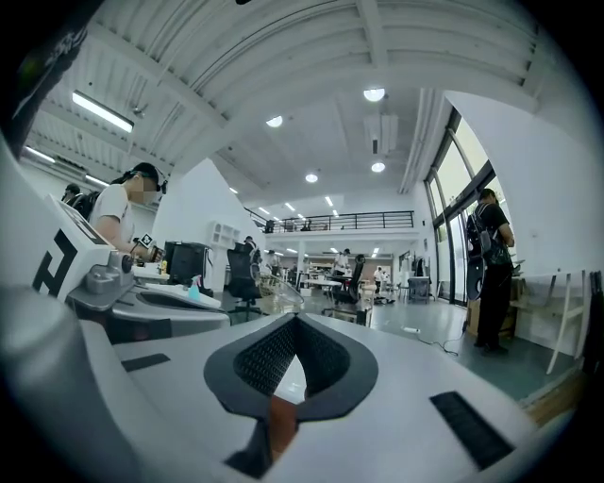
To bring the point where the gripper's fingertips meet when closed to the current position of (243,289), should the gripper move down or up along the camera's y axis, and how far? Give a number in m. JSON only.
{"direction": "down", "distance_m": 0.592}

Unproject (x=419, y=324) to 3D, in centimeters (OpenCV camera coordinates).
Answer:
(193.0, 131.4, 170.4)

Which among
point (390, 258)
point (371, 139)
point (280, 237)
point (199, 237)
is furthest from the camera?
point (280, 237)

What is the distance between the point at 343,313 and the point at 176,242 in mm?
2857

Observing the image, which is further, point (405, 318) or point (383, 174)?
point (383, 174)

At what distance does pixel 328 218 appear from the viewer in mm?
6719

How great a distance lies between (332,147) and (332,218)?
121.19 inches

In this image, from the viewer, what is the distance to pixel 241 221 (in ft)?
14.914

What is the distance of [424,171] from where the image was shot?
379.5 cm

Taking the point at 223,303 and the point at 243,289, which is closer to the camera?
the point at 243,289

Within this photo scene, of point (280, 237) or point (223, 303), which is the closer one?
point (223, 303)

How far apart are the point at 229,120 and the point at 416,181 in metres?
6.365

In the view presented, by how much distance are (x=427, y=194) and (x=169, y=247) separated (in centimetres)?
775.9

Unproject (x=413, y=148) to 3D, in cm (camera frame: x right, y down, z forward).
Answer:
(355.3, -292.7, 324.6)

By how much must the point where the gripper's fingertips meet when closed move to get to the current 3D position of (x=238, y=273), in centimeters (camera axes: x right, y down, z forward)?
(-89.7, 39.9, 188.3)

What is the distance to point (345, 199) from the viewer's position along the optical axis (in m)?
6.477

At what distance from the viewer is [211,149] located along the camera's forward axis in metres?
1.677

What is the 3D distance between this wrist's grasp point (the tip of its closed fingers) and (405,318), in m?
3.074

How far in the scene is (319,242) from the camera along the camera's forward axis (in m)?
6.566

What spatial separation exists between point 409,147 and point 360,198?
9.625ft

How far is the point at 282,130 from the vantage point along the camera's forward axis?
4.247m

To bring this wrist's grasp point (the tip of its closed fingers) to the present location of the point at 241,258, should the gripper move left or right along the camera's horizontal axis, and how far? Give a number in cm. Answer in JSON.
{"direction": "left", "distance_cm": 91.4}

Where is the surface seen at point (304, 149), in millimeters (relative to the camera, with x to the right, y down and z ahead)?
(188, -3648, 5007)

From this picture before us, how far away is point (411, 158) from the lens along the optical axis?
3.614 meters

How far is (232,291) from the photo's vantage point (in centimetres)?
181.3

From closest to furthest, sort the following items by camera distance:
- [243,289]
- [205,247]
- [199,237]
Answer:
1. [243,289]
2. [205,247]
3. [199,237]

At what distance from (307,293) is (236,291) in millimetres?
3059
